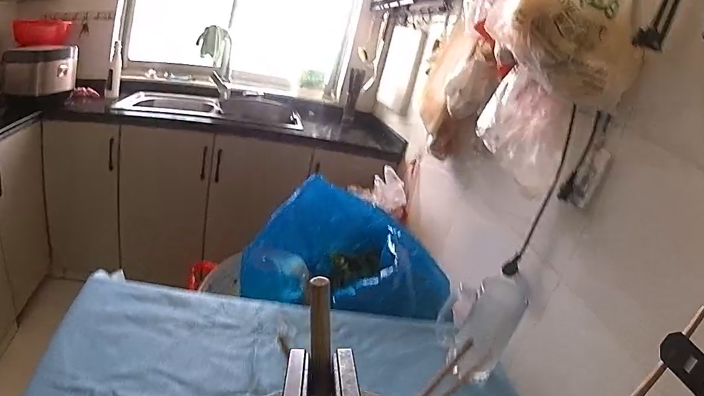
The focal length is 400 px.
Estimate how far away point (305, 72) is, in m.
1.868
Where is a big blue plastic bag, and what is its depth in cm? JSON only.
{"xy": [323, 219], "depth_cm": 88.4}
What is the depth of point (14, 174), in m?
1.105
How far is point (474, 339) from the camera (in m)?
0.569
